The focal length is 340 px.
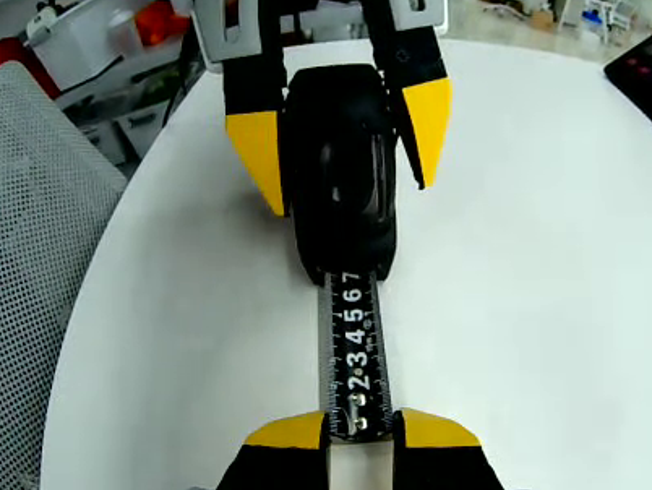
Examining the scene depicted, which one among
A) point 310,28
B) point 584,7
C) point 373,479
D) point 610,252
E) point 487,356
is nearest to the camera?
point 373,479

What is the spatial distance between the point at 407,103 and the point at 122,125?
1.56 meters

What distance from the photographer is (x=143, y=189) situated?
0.812 feet

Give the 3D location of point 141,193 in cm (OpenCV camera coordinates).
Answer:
(-14.7, -4.0, 24.3)

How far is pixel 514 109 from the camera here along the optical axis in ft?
0.85

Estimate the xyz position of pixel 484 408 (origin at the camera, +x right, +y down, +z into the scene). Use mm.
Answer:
(63, 68, 119)

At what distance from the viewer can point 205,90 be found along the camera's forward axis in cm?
36.3

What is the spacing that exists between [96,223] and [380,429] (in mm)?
254

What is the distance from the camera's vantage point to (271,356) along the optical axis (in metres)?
0.15

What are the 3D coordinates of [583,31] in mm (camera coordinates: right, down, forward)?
(3000, -2603, 2651)

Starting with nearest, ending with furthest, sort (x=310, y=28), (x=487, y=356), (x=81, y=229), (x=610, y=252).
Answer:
(x=487, y=356), (x=610, y=252), (x=81, y=229), (x=310, y=28)

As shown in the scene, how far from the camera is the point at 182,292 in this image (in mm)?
177

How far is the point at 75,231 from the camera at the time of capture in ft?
0.71

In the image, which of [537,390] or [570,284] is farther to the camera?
[570,284]

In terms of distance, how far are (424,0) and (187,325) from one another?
0.600 ft

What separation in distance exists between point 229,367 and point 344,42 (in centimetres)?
45.4

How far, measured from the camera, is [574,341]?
128 millimetres

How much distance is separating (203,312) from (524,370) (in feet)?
0.51

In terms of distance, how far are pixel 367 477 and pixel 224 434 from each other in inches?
2.41

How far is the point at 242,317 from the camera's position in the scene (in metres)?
0.16

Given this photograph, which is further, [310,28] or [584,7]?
[584,7]

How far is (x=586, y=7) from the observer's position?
244.9 centimetres

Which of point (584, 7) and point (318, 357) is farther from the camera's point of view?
point (584, 7)
